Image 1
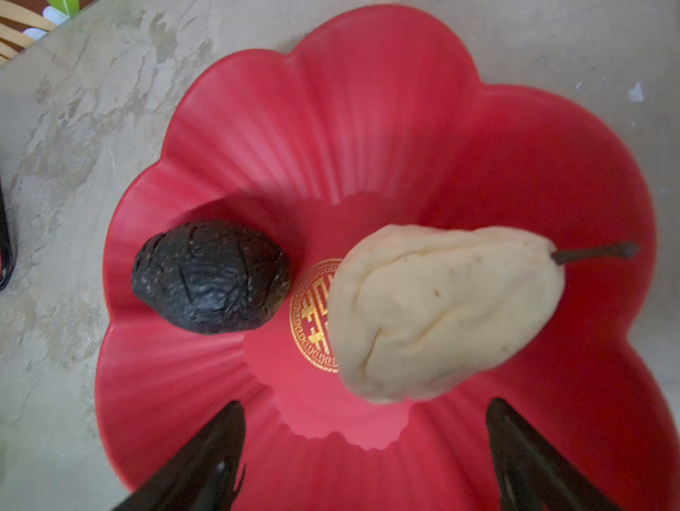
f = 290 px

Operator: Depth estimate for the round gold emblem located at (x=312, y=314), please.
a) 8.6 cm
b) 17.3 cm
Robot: b) 17.3 cm
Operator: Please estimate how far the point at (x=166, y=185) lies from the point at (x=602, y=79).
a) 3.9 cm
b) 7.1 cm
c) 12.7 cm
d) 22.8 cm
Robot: d) 22.8 cm
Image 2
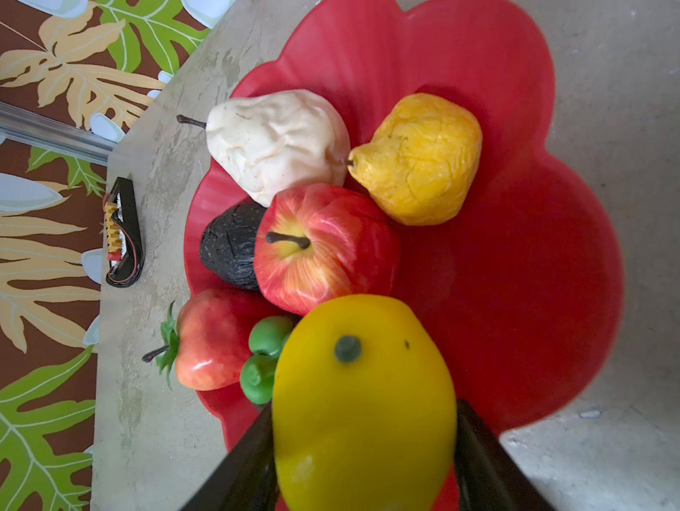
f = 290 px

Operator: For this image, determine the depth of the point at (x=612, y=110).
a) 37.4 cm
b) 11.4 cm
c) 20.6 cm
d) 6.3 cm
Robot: b) 11.4 cm
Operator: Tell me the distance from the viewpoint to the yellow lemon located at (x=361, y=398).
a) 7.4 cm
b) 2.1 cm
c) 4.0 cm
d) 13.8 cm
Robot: a) 7.4 cm
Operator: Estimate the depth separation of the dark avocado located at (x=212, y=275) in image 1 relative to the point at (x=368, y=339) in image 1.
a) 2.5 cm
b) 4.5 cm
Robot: b) 4.5 cm
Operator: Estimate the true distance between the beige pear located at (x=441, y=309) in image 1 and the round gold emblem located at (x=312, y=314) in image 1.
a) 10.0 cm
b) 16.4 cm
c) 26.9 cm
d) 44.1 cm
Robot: a) 10.0 cm
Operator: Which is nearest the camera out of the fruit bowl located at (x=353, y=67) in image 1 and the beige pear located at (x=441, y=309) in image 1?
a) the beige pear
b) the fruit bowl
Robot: a) the beige pear
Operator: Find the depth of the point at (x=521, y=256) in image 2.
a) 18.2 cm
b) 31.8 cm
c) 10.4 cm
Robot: c) 10.4 cm
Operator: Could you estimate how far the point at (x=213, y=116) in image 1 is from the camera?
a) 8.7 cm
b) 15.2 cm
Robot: b) 15.2 cm
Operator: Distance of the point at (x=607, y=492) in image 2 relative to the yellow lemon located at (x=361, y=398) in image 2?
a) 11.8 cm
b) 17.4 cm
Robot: a) 11.8 cm
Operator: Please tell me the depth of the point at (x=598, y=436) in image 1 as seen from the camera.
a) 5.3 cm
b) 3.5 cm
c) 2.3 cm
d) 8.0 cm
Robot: d) 8.0 cm
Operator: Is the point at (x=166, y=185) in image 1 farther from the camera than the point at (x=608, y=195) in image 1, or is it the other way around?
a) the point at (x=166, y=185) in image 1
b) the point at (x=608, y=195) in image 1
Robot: a) the point at (x=166, y=185) in image 1
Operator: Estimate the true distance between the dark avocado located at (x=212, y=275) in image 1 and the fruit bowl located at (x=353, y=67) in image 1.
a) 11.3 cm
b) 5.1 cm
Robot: a) 11.3 cm
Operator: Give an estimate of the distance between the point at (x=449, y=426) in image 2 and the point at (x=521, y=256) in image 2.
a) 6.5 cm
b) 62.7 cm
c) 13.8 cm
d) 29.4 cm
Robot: a) 6.5 cm
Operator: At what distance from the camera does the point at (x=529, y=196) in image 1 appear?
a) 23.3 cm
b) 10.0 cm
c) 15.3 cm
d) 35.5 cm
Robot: b) 10.0 cm
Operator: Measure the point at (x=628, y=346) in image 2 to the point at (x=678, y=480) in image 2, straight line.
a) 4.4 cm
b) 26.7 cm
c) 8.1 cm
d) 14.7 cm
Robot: a) 4.4 cm
